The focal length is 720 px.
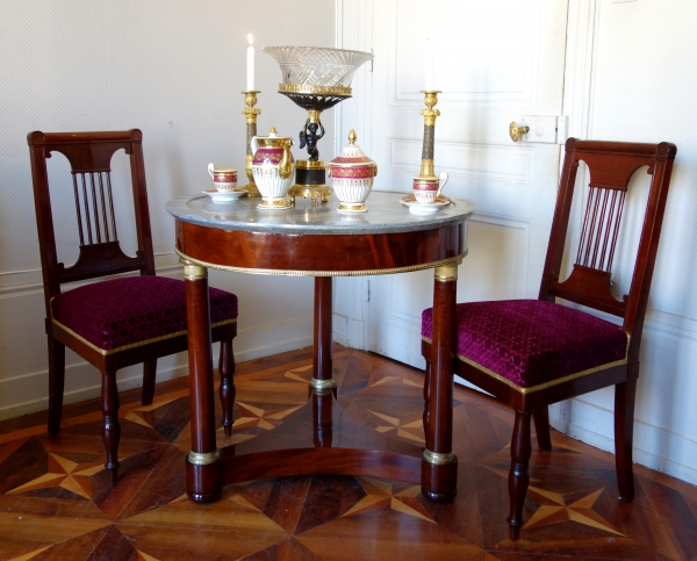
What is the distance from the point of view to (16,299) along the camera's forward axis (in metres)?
2.62

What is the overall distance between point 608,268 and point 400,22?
1.47 m

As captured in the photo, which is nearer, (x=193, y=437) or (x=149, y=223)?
(x=193, y=437)

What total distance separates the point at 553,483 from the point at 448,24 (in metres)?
1.74

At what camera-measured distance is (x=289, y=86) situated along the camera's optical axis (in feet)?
6.72

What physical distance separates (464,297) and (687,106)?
1147 millimetres

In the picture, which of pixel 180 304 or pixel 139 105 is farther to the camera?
pixel 139 105

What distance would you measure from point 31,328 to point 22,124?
2.43ft

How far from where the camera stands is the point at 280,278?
3344 millimetres

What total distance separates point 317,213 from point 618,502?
47.8 inches

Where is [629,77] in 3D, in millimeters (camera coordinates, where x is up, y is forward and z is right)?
(636, 2236, 877)

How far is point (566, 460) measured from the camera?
7.69 feet

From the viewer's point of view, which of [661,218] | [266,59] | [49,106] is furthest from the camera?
[266,59]

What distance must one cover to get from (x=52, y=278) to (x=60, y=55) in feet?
2.73

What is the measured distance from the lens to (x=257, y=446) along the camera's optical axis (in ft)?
7.11

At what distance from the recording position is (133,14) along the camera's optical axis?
2.71 meters

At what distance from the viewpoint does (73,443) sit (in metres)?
2.44

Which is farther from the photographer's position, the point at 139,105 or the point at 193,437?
the point at 139,105

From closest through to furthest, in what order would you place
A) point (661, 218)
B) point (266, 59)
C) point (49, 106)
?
point (661, 218), point (49, 106), point (266, 59)

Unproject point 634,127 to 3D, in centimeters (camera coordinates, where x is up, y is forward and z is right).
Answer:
(48, 224, 90)

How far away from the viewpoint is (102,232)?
2.76 metres

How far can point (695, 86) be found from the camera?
2074 mm

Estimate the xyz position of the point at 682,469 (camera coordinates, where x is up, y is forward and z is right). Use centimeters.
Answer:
(-59, 222, 104)
